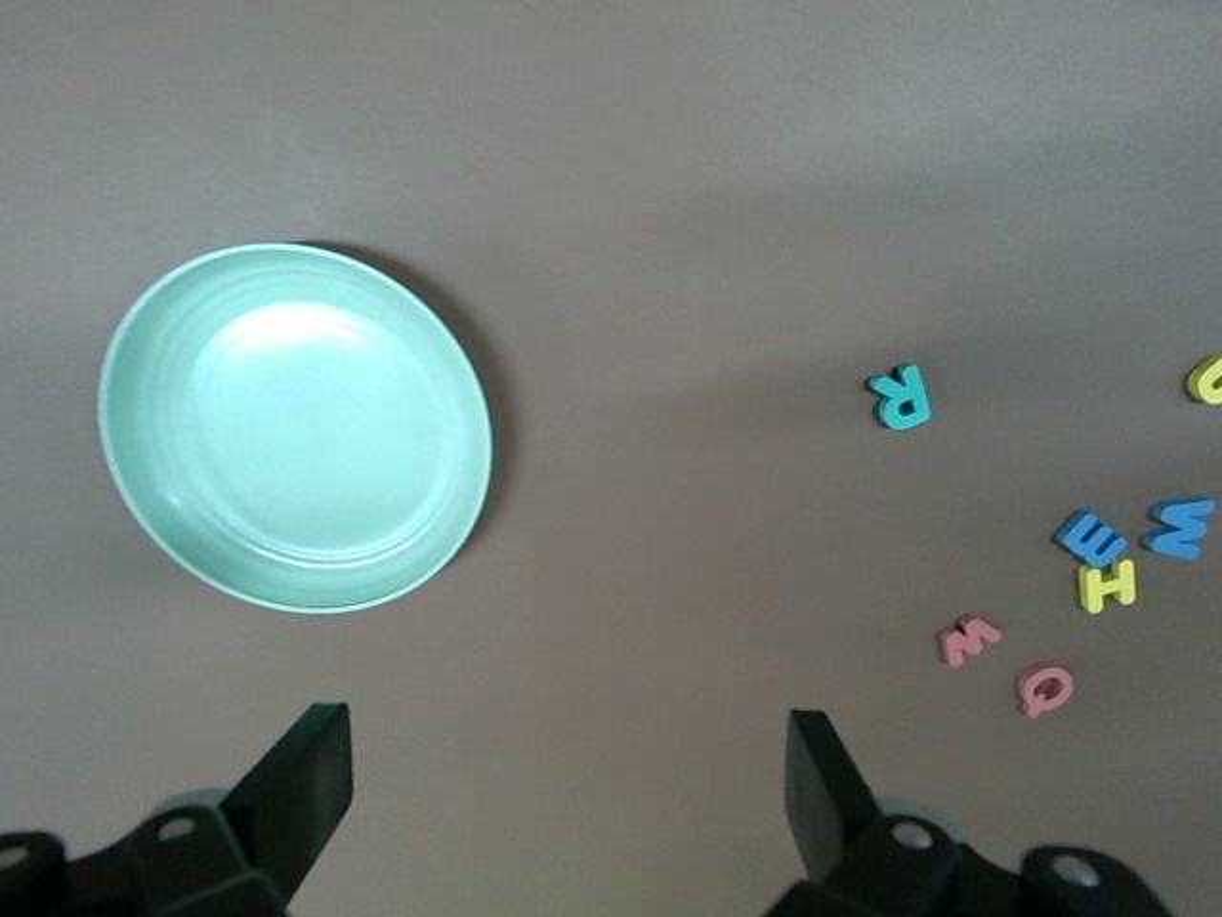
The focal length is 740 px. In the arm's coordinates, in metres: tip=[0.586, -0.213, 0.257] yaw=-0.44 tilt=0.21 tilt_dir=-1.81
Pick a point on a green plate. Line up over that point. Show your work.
Green plate: at (296, 423)
Going straight down, the gripper lands at: (577, 443)
Gap right in the picture: about -0.151 m
Gap up in the picture: about 0.018 m
Picture right, in the arm's axes = (cos(yaw), sin(yaw)) = (cos(-0.44), sin(-0.44)) = (0.905, -0.426)
Picture up, in the arm's axes = (-sin(yaw), cos(yaw)) = (0.426, 0.905)
Move = gap right * picture right + gap up * picture up = -0.151 * (0.905, -0.426) + 0.018 * (0.426, 0.905) = (-0.129, 0.081) m
Goal = tip + move = (0.586, -0.213) + (-0.129, 0.081) = (0.457, -0.132) m
Length of the move = sqrt((-0.129)^2 + 0.081^2) = 0.152 m
Lined up already (within 0.02 m)? 0.152 >= 0.02, so no
